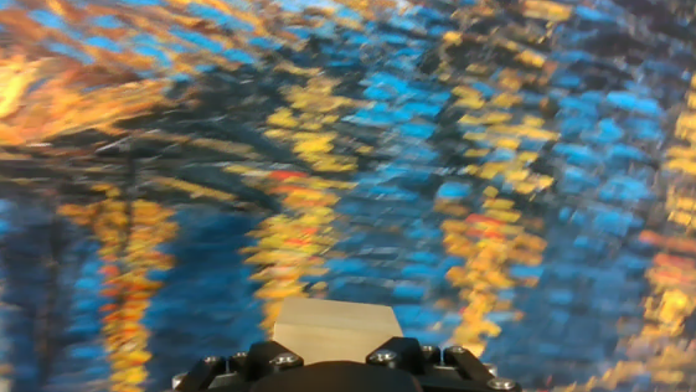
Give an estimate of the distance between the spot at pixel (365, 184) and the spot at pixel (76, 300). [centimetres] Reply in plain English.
Close to 22.4 cm.
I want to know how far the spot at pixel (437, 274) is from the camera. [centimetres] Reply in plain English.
40.4 cm, roughly.
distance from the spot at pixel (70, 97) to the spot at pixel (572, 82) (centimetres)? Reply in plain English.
It's about 34.0 cm.
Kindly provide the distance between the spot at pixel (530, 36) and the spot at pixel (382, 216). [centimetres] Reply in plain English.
They're about 15.6 cm apart.
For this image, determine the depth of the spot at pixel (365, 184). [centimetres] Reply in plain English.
Roughly 39.2 cm.
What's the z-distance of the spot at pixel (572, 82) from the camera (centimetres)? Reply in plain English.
It's about 38.5 cm away.
